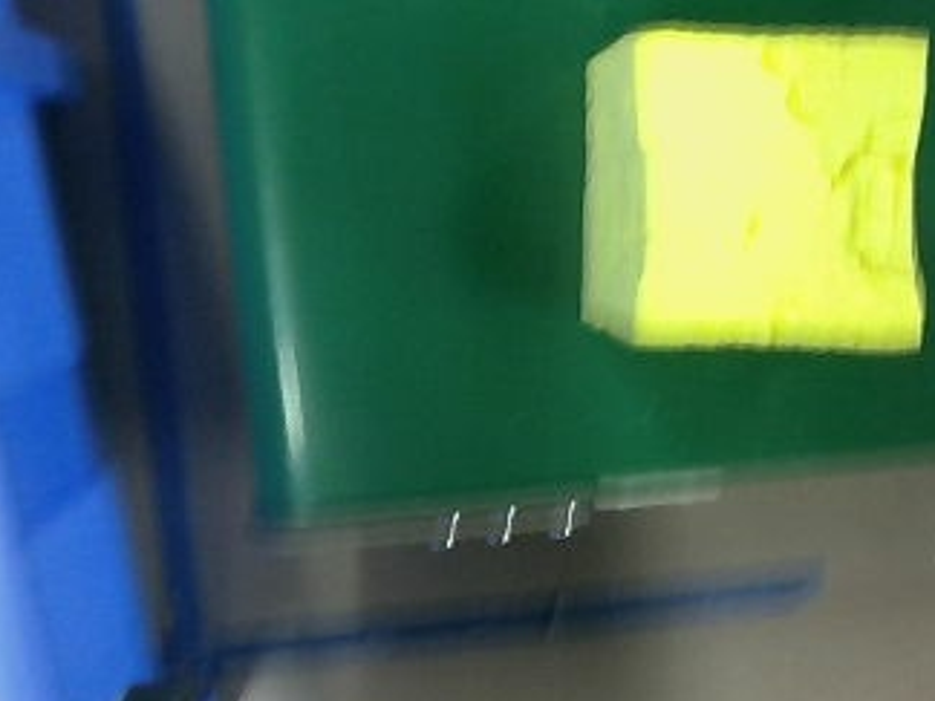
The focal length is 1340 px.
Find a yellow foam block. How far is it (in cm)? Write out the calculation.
Position in the image: (751, 154)
Opposite edges: (587, 186), (913, 191)
Size in pixels = sqrt((913 - 587)^2 + (191 - 186)^2) = 326 px
True size ≈ 7.2 cm
Distance = focal length * true size / size in pixels = 1340 * 7.2 / 326 = 29.6 cm
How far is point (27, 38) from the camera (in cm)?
32.6
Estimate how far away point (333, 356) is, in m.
0.313
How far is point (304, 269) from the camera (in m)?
0.312
